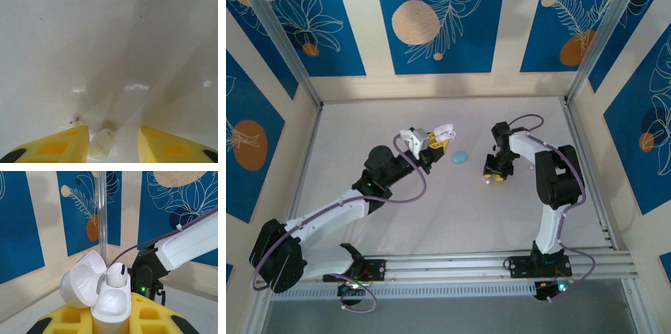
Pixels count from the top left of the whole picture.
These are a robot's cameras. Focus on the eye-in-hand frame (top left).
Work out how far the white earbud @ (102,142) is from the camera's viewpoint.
Approximately 94 millimetres
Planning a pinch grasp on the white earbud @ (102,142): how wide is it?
Approximately 13 millimetres
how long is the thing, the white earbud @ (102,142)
Approximately 20 millimetres
